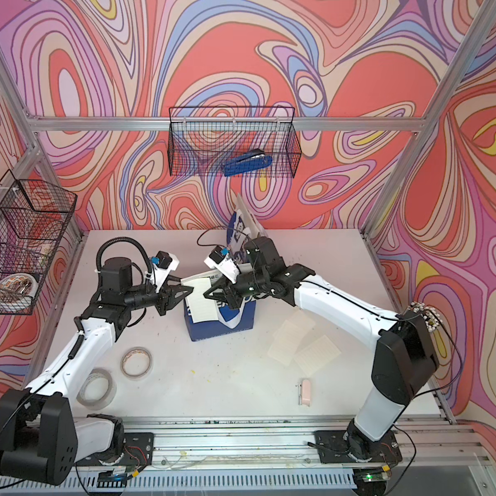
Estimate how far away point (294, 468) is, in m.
0.726
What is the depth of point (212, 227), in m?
1.252
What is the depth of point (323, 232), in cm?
125.6
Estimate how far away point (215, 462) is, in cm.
73.9
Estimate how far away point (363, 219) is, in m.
1.228
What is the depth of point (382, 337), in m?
0.473
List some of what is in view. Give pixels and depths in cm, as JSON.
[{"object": "pink white mini stapler", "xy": [306, 384], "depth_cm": 82.0}, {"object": "clear tape roll", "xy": [98, 391], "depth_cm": 83.3}, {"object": "beige tape roll", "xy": [136, 362], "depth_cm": 89.0}, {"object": "blue stapler in basket", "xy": [253, 160], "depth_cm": 90.8}]
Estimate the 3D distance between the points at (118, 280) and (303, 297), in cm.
37.7
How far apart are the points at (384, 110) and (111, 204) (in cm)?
96.7
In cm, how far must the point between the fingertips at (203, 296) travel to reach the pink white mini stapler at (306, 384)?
36.8
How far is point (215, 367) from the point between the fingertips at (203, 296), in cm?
24.0
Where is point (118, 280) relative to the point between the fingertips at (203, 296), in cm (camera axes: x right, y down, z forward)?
-17.5, -5.2, -16.3
